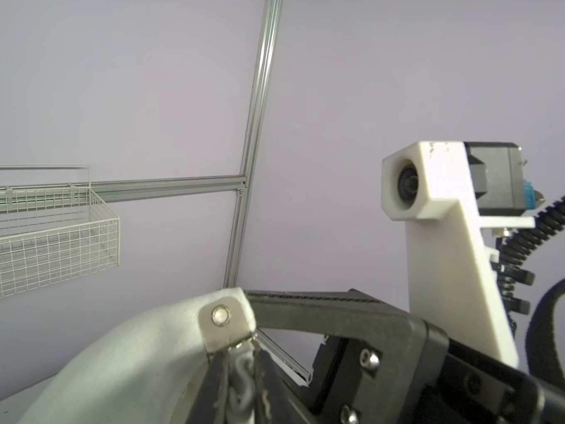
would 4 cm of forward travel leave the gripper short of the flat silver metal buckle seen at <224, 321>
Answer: Nope.
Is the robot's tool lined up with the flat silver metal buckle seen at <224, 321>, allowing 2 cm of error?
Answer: Yep.
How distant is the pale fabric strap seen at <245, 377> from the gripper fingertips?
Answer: 4 mm.
